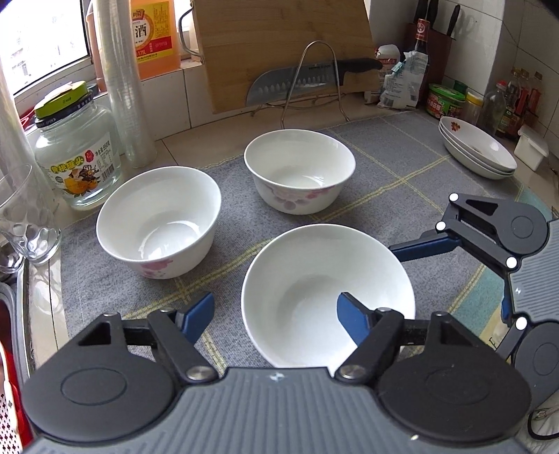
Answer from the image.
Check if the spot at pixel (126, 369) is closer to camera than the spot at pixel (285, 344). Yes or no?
yes
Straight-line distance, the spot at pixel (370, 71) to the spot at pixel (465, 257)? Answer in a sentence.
It's about 38 cm.
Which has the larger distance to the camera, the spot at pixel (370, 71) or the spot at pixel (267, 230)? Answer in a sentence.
The spot at pixel (370, 71) is farther.
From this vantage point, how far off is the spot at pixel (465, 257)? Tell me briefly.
About 24 cm.
